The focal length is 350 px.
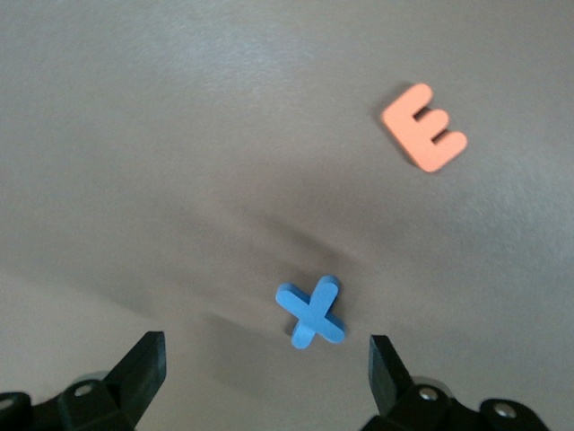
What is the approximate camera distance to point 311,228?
159 millimetres

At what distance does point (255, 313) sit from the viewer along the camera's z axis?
17.3 centimetres

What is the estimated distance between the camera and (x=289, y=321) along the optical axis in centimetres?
17.2

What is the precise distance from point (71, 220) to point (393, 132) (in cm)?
15.6

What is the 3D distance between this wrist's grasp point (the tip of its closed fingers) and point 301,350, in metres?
0.02

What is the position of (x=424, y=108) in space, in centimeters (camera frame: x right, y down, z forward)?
(5.5, -4.5, 14.0)

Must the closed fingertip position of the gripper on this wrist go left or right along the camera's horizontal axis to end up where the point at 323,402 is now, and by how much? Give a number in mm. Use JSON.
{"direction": "right", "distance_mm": 28}

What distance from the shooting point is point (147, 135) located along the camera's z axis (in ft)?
0.51

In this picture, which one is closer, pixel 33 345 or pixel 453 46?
pixel 453 46

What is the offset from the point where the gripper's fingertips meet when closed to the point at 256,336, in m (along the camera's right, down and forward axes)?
(-0.007, -0.003, 0.012)

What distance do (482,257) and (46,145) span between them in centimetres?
20.6

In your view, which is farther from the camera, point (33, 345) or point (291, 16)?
point (33, 345)

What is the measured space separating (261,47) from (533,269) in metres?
0.15

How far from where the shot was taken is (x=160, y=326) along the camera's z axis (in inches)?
7.09

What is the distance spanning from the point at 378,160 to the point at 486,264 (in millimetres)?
68

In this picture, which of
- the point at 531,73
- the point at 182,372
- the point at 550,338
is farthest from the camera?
the point at 182,372

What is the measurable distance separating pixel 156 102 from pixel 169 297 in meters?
0.09

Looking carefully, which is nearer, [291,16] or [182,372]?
[291,16]

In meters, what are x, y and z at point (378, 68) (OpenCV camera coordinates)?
(0.036, -0.060, 0.139)

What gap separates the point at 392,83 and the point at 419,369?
5.33 inches

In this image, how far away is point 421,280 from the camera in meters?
0.16

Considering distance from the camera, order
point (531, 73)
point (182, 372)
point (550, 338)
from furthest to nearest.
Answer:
1. point (182, 372)
2. point (550, 338)
3. point (531, 73)

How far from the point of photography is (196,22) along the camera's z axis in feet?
0.46

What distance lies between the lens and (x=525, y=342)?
16.3cm

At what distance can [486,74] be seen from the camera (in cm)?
13.5

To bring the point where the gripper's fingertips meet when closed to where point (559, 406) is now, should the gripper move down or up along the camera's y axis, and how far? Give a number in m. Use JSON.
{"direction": "down", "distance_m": 0.029}

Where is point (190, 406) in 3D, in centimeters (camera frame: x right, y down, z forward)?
(-5.5, 10.4, 19.2)
